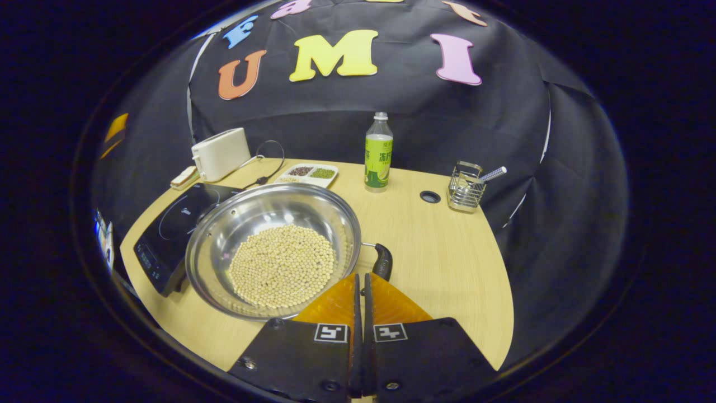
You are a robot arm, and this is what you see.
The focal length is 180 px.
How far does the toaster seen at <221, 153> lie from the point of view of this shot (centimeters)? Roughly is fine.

about 45 centimeters

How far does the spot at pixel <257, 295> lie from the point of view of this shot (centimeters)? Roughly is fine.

about 18 centimeters

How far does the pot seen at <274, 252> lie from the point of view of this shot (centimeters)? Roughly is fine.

about 25 centimeters

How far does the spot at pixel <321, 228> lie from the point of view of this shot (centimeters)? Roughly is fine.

about 29 centimeters

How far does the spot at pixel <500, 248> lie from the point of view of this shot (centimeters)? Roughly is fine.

about 71 centimeters

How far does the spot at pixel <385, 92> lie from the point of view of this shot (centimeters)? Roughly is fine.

about 52 centimeters

